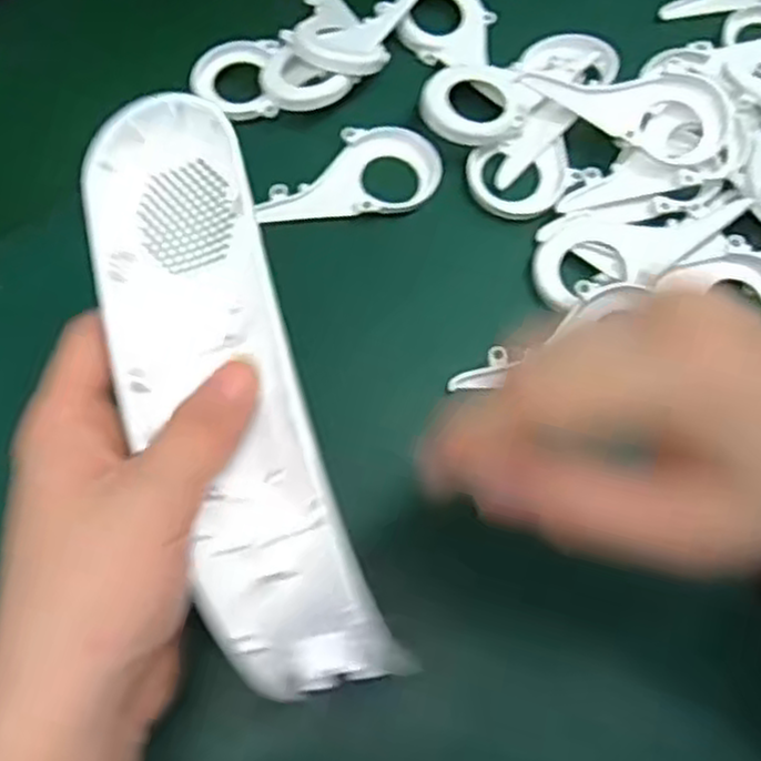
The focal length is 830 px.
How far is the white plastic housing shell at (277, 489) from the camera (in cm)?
25.7
